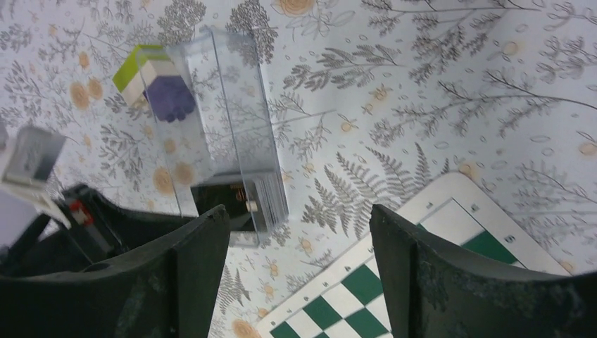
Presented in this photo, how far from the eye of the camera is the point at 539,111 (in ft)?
0.718

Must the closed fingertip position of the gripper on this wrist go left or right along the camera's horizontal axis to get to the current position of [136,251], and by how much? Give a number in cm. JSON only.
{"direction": "left", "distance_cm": 4.8}

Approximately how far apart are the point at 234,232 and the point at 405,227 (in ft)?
0.770

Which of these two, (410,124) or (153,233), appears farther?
(153,233)

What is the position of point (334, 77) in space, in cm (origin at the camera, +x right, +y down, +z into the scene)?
(3.0, -8.6, 27.4)

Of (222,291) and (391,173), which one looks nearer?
(391,173)

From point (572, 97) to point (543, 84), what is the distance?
0.065 feet

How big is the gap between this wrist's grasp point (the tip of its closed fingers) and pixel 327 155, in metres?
0.156

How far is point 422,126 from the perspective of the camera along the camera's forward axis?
10.04 inches

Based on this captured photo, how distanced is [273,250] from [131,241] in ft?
0.510

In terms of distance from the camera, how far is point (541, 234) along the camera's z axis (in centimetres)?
24.1

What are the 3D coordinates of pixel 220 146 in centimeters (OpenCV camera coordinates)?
(-9.4, -3.0, 35.1)

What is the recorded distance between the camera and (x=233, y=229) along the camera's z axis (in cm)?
31.1

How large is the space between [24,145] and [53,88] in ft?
1.065

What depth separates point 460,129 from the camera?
244 mm

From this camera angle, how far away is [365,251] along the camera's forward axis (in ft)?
1.021

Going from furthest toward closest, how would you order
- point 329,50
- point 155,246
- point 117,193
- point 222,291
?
point 117,193
point 222,291
point 329,50
point 155,246

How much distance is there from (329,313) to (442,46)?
0.298 meters

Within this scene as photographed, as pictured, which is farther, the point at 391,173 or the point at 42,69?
the point at 42,69

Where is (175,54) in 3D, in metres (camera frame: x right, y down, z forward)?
(-0.141, -0.132, 0.340)

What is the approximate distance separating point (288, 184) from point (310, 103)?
90mm

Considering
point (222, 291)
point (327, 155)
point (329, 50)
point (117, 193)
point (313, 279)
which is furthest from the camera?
point (117, 193)

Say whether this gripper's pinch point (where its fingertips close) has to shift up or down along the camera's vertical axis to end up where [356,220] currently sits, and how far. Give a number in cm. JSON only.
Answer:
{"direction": "down", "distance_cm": 3.0}

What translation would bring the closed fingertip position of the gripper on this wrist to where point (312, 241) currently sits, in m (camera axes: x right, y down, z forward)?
(0.013, 0.057, 0.187)

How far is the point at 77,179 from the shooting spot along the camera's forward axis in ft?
1.632

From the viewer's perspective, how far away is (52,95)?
460 mm

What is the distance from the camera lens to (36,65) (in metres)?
0.454
